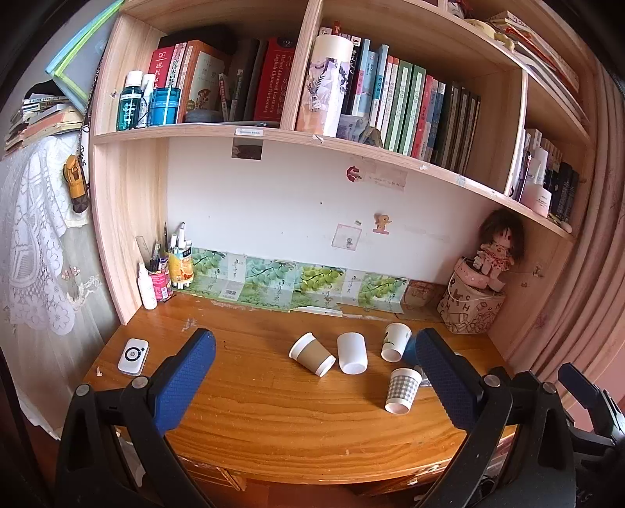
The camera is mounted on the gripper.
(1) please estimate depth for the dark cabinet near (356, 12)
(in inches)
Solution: I'd need a view that shows the dark cabinet, and this one doesn't.
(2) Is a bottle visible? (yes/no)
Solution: yes
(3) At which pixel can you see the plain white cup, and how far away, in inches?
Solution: (352, 353), 19.5 inches
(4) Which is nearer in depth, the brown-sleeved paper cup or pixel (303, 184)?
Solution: Pretty sure it's the brown-sleeved paper cup.
